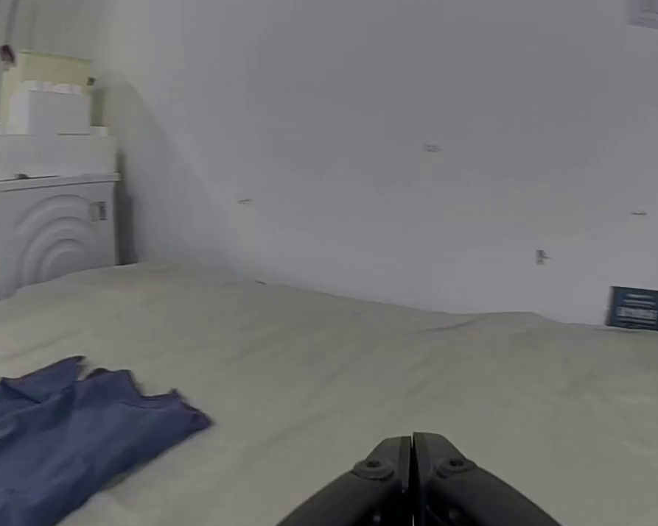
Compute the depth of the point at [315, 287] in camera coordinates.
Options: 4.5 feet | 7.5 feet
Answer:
4.5 feet
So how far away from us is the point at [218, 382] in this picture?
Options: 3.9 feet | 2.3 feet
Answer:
2.3 feet
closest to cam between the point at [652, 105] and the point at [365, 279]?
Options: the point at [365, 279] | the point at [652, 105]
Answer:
the point at [652, 105]
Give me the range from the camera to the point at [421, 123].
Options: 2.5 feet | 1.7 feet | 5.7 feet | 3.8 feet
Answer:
3.8 feet
